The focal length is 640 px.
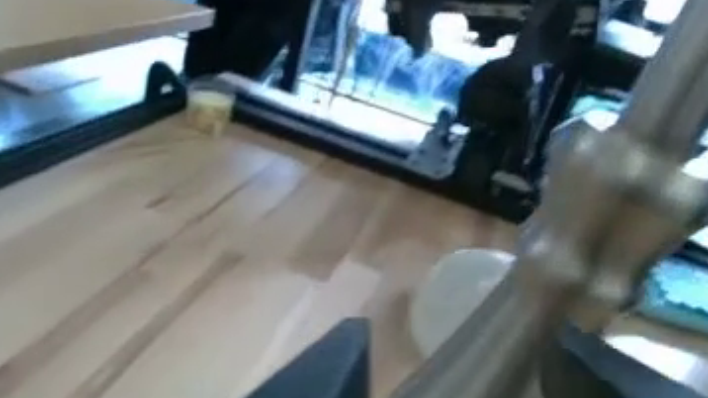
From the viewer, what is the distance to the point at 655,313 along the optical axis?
26.15 inches

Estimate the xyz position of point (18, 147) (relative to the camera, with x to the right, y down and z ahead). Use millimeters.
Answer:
(-304, -46, 596)

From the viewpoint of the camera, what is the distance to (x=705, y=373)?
58.5 centimetres

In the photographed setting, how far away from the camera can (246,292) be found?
512 millimetres

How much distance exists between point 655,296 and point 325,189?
15.06 inches

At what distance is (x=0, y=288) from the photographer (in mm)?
447

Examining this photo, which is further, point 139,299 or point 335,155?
point 335,155

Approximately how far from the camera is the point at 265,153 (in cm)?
79.1

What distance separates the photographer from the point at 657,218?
0.423 ft

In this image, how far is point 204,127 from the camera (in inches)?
31.84

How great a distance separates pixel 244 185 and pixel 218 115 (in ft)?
0.511

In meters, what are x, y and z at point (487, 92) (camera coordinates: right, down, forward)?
(0.153, -0.122, 0.736)

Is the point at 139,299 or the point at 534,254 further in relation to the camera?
the point at 139,299

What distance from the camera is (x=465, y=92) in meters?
0.753

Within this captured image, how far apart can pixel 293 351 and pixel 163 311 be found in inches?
3.91

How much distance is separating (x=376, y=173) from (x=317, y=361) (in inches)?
29.66

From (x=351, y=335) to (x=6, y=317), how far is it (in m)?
0.400

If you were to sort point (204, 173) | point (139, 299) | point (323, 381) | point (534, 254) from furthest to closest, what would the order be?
point (204, 173) → point (139, 299) → point (534, 254) → point (323, 381)

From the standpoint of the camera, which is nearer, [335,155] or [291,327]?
[291,327]

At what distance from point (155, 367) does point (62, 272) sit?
12.4cm

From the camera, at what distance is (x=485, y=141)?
0.779 m

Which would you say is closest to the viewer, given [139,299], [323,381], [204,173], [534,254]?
[323,381]

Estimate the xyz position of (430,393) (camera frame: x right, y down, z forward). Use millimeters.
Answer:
(19, 48, 155)
